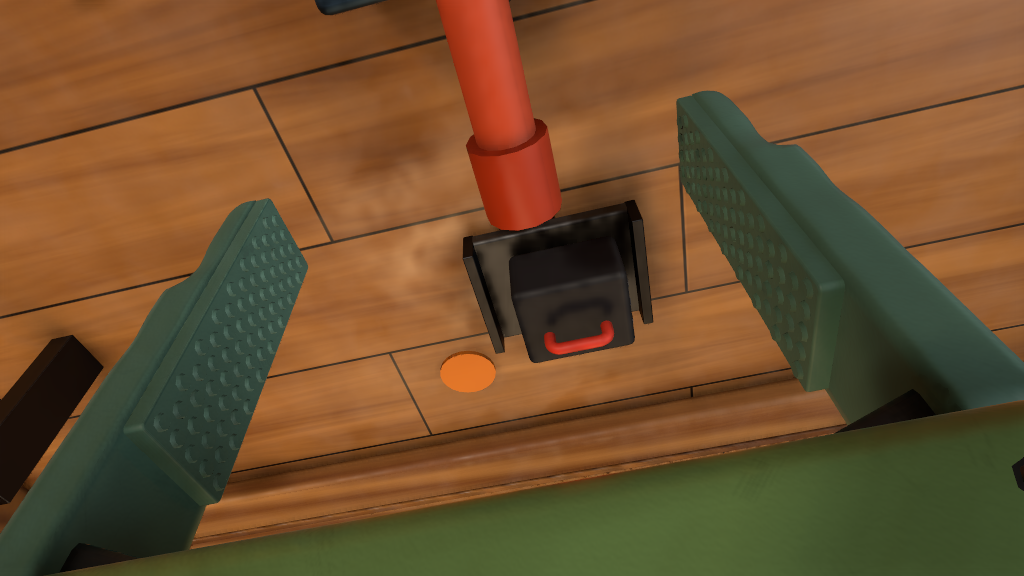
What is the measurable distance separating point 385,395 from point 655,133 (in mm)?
332

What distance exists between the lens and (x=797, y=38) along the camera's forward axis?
14.12 inches

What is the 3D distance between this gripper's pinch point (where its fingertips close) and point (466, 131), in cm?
25.5

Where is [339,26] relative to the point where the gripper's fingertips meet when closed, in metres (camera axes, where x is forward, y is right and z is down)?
(0.198, -0.093, -0.129)

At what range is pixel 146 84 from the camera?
357mm

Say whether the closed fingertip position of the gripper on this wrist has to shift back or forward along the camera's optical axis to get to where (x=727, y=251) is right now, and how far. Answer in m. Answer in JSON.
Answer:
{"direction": "back", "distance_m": 0.028}

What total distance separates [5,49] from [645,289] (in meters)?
0.435

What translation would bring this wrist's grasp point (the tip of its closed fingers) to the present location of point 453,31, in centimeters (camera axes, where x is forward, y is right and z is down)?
(11.6, -1.8, -9.0)

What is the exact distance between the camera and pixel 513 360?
521mm

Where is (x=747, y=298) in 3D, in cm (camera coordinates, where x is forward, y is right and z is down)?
(48.9, 19.8, 0.9)

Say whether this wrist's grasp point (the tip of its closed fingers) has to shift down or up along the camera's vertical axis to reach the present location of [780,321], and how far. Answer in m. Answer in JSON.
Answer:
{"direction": "down", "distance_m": 0.030}

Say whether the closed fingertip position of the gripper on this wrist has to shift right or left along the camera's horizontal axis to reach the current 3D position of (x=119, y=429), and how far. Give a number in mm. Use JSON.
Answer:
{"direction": "left", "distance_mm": 50}

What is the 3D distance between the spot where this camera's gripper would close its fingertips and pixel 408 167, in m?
0.270

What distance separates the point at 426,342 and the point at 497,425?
0.131m

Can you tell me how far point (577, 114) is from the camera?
0.382m

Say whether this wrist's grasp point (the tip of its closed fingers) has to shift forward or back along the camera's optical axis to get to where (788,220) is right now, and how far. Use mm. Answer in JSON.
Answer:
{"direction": "back", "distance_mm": 55}

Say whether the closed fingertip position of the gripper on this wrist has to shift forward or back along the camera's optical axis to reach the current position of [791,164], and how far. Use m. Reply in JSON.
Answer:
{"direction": "back", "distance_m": 0.045}

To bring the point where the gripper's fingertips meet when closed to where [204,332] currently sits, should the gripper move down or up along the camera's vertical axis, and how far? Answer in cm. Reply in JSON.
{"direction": "down", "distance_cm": 3.3}

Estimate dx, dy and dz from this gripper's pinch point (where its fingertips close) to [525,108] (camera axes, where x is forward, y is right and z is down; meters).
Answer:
(0.143, 0.015, -0.064)

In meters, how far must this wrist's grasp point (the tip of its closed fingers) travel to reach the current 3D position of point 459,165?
0.265
